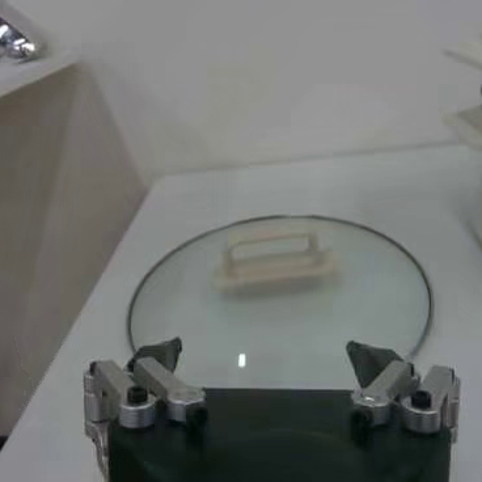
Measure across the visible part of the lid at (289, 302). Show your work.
True span ~ 27.7 cm
Opposite edges: (131, 302), (431, 302)
Apparent span = 431 - 131 = 300 px
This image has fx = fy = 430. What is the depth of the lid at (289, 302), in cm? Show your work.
Distance = focal length * true span / apparent span = 430 * 27.7 / 300 = 39.7 cm
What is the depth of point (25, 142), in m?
0.683
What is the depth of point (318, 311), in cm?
38.1
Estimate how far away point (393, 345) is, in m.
0.337
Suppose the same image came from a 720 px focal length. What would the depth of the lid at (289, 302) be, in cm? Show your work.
Distance = focal length * true span / apparent span = 720 * 27.7 / 300 = 66.5 cm
